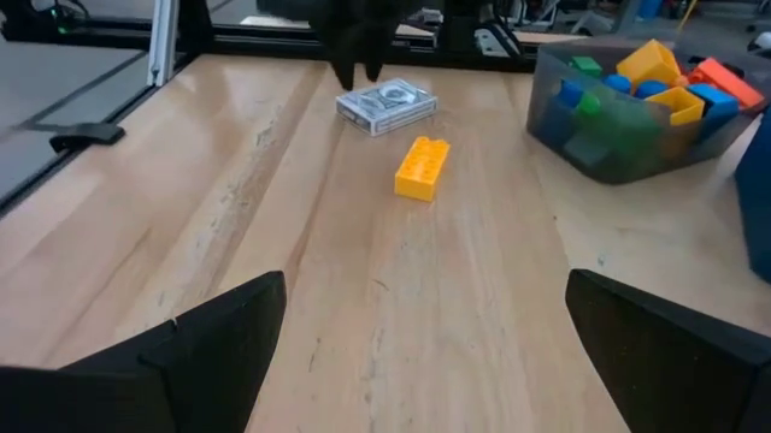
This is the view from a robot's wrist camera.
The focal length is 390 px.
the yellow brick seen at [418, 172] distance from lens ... 31.8 cm
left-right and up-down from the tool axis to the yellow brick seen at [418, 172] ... 1.4 cm to the right, then 2.0 cm down
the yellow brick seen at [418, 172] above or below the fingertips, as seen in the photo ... above
